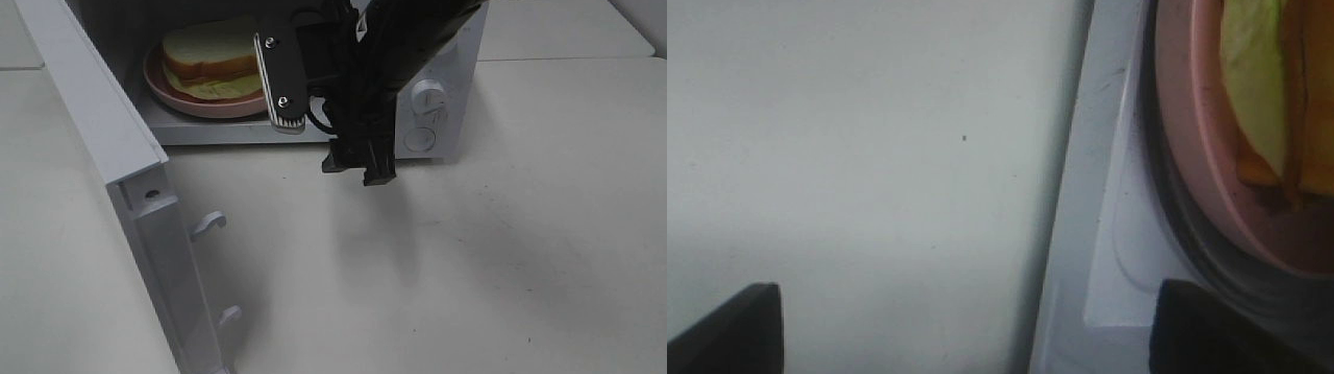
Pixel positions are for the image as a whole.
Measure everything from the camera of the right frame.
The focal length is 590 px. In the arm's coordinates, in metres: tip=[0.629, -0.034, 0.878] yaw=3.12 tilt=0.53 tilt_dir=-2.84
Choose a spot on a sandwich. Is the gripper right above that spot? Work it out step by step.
Sandwich: at (1268, 40)
Where the gripper would land: (800, 189)
Gap right in the image ≈ 0.183 m
Gap up in the image ≈ 0.059 m
Image right, in the arm's axes = (cos(yaw), sin(yaw)) = (cos(3.12), sin(3.12)) = (-1.000, 0.022)
Image up, in the arm's axes = (-sin(yaw), cos(yaw)) = (-0.022, -1.000)
Move = gap right · image right + gap up · image up = 0.183 · (-1.000, 0.022) + 0.059 · (-0.022, -1.000) = (-0.184, -0.055) m
Target = tip + move = (0.629, -0.034) + (-0.184, -0.055) = (0.445, -0.089) m
Length of the move = √((-0.184)² + (-0.055)²) = 0.192 m
Lined up (within 0.02 m)? 0.192 ≥ 0.02, so no
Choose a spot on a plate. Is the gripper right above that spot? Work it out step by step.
Plate: at (1183, 61)
Where the gripper would land: (800, 189)
Gap right in the image ≈ 0.121 m
Gap up in the image ≈ 0.051 m
Image right, in the arm's axes = (cos(yaw), sin(yaw)) = (cos(3.12), sin(3.12)) = (-1.000, 0.022)
Image up, in the arm's axes = (-sin(yaw), cos(yaw)) = (-0.022, -1.000)
Move = gap right · image right + gap up · image up = 0.121 · (-1.000, 0.022) + 0.051 · (-0.022, -1.000) = (-0.122, -0.048) m
Target = tip + move = (0.629, -0.034) + (-0.122, -0.048) = (0.507, -0.082) m
Length of the move = √((-0.122)² + (-0.048)²) = 0.131 m
Lined up (within 0.02 m)? 0.131 ≥ 0.02, so no
